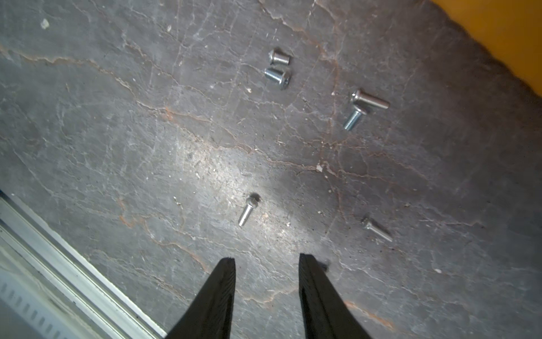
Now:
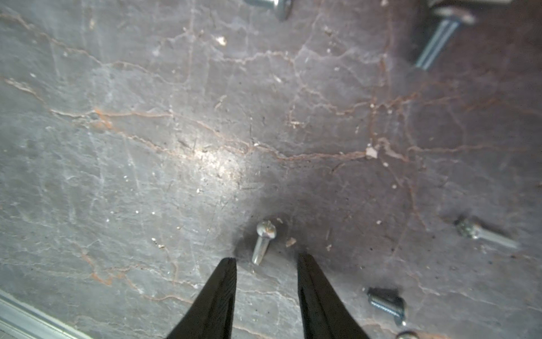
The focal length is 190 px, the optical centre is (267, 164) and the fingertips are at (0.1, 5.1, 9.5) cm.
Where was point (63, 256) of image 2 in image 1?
[103, 198]
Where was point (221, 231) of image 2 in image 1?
[222, 200]
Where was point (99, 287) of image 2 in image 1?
[121, 227]
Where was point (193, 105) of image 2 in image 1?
[225, 119]
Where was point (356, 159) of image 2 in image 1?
[310, 170]
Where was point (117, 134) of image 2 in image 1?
[174, 125]
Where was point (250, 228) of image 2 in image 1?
[241, 201]
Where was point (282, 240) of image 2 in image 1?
[259, 213]
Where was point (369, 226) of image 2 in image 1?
[313, 214]
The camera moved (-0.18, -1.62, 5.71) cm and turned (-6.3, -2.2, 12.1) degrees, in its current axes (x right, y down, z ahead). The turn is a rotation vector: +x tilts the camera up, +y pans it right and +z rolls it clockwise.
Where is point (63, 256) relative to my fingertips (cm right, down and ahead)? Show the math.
In image 1: (103, 198)
Lens distortion: small
With the camera's turn undone = (103, 198) rotated by (6.3, 2.2, -12.1) degrees = (127, 207)
Shift in x = 127 - 63 = 64 px
Pixels from centre = 127 - 267 = -140 px
Depth = (focal length * move right - pixels from centre * move ahead) / shift = (190 * (-0.18) - (-140) * 5.71) / 64 = (-34.2 - (-799.4)) / 64 = 765.2 / 64 = 12.0 cm
Right of the camera ≈ -12.9 cm
Down from the camera ≈ 5.5 cm
Offset = (right, down, depth) - fingertips = (-12.9, 5.5, 12.0) - (0.1, 5.1, 9.5) = (-13.0, 0.4, 2.5) cm
Between the fingers? no
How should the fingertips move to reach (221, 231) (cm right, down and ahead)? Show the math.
In image 1: (222, 200)
Lens distortion: small
With the camera's turn undone = (222, 200) rotated by (6.3, 2.2, -12.1) degrees = (236, 186)
Shift in y = 186 - 231 = -45 px
Pixels from centre = 186 - 164 = 22 px
Depth = (focal length * move down - pixels from centre * move ahead) / shift = (190 * (-1.62) - 22 * 5.71) / (-45) = (-307.8 - 125.62) / (-45) = -433.42 / (-45) = 9.6 cm
Right of the camera ≈ -2.3 cm
Down from the camera ≈ 3.2 cm
Offset = (right, down, depth) - fingertips = (-2.3, 3.2, 9.6) - (0.1, 5.1, 9.5) = (-2.4, -1.9, 0.1) cm
Between the fingers? maybe
